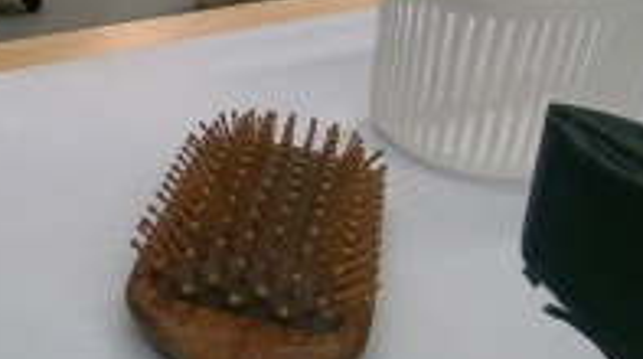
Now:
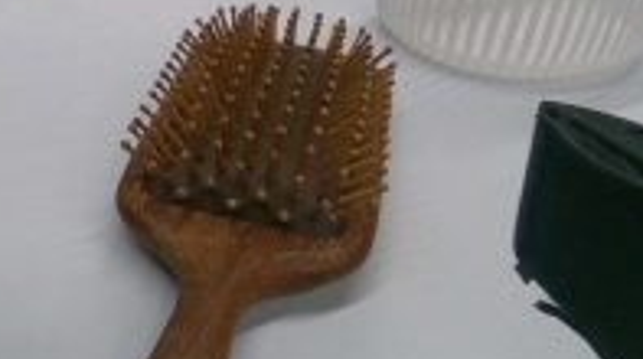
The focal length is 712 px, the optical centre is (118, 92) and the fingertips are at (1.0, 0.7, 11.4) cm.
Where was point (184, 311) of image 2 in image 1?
out of view
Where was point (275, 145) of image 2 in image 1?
[274, 244]
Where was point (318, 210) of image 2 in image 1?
[315, 307]
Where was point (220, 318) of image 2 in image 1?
out of view
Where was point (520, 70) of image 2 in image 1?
[506, 170]
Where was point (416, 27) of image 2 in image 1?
[406, 130]
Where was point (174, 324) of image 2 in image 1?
out of view
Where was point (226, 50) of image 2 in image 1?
[228, 153]
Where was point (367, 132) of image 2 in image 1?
[360, 232]
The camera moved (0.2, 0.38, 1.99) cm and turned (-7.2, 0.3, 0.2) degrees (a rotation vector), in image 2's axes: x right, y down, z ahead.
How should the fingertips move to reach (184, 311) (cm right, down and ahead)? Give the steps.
Same point in image 1: out of view, so can't triangulate
Estimated depth ≈ 19.0 cm
Right of the camera = (x − centre x) × depth / focal length = (184 − 118) × 19.0 / 712 = 1.8 cm
Down from the camera = (y − centre y) × depth / focal length = (311 − 92) × 19.0 / 712 = 5.8 cm
Offset = (right, down, depth) − fingertips = (1.8, 5.8, 19.0) − (1.0, 0.7, 11.4) = (0.8, 5.1, 7.6) cm
If I closed now, would that point be between the fingertips? no
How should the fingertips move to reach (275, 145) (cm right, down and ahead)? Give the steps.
Same point in image 1: (274, 244)
Lens distortion: small
Without the rotation = (274, 244) rotated by (7.2, -0.3, -0.2) degrees = (268, 152)
Parallax in x = 268 − 275 = -7 px, too small to triangulate
Estimated depth ≈ 23.1 cm
Right of the camera = (x − centre x) × depth / focal length = (275 − 118) × 23.1 / 712 = 5.1 cm
Down from the camera = (y − centre y) × depth / focal length = (145 − 92) × 23.1 / 712 = 1.7 cm
Offset = (right, down, depth) − fingertips = (5.1, 1.7, 23.1) − (1.0, 0.7, 11.4) = (4.1, 1.0, 11.7) cm
If I closed now, would that point be between the fingertips? no
